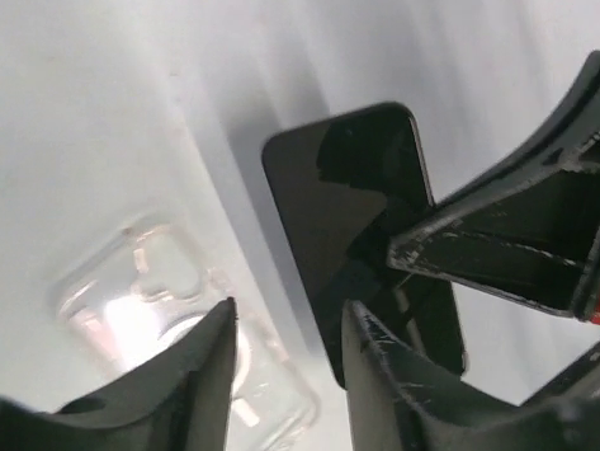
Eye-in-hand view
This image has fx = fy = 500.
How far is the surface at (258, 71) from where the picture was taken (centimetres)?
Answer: 27.1 cm.
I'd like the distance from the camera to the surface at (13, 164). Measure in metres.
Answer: Approximately 0.225 m.
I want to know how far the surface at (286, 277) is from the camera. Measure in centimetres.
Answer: Close to 28.7 cm.
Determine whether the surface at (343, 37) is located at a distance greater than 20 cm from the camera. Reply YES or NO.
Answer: YES
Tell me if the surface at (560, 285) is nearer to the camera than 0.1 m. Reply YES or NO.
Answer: NO
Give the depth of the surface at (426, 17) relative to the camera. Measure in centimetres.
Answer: It's 31.5 cm away.
